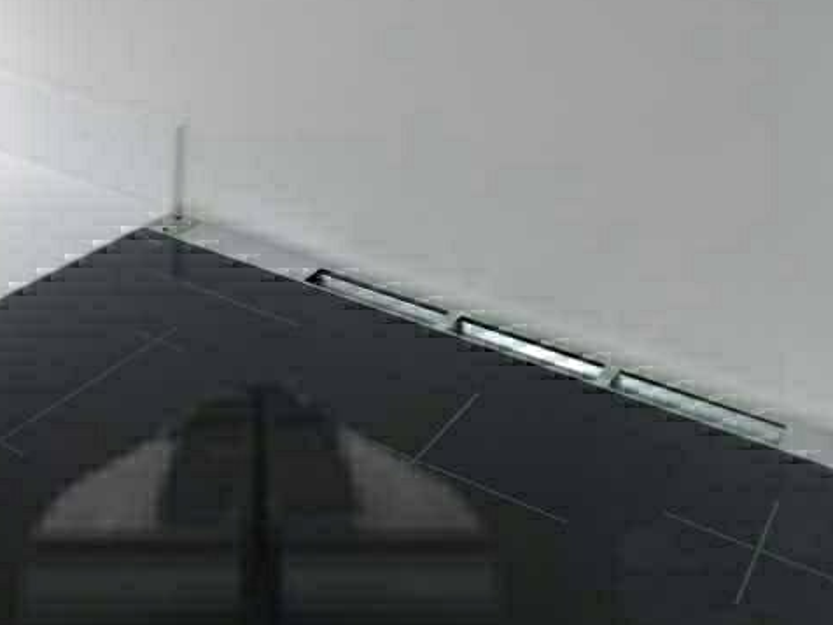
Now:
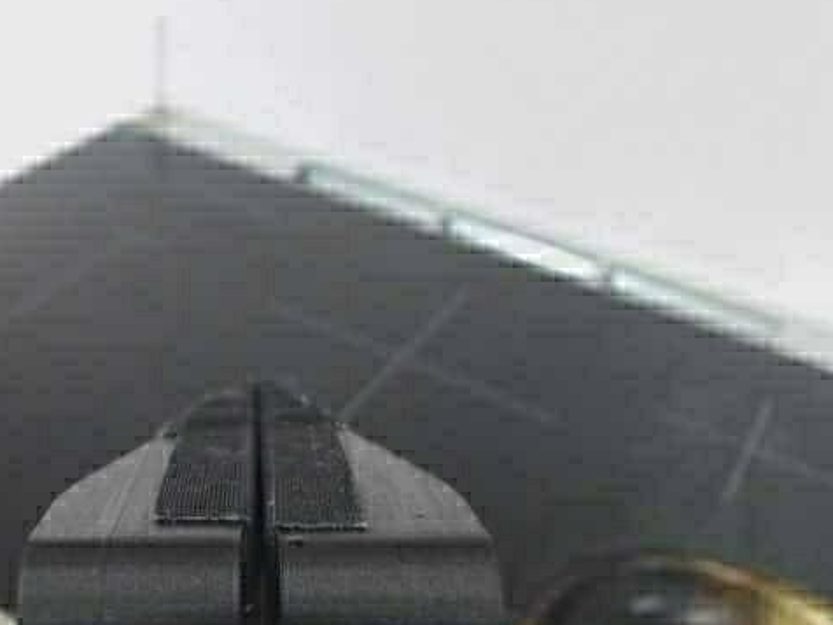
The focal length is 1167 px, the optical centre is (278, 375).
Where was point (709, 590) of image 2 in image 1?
out of view
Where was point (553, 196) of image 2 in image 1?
[563, 298]
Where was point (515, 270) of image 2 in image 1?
[529, 368]
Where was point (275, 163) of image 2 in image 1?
[288, 265]
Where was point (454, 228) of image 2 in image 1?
[466, 327]
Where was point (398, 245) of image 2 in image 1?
[411, 344]
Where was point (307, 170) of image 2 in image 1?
[320, 271]
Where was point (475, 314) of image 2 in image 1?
[487, 412]
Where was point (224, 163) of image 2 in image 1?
[242, 262]
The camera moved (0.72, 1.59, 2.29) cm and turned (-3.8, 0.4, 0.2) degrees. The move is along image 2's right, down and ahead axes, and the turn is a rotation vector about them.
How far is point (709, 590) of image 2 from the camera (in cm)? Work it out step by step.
Match in image 1: out of view, so can't triangulate
Depth by eye ≈ 68.0 cm
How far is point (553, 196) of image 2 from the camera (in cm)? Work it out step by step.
Match in image 1: (563, 298)
Lens distortion: small
Without the rotation = (563, 298) rotated by (3.8, -0.4, -0.2) degrees = (556, 219)
Disparity in y = 219 − 196 = 23 px
Pixels from centre = 219 − 375 = -156 px
Depth = (focal length × move down − pixels from centre × move ahead) / disparity = (1167 × 1.59 − (-156) × 2.29) / 23 = (1855.53 − (-357.24)) / 23 = 2212.77 / 23 = 96.2 cm
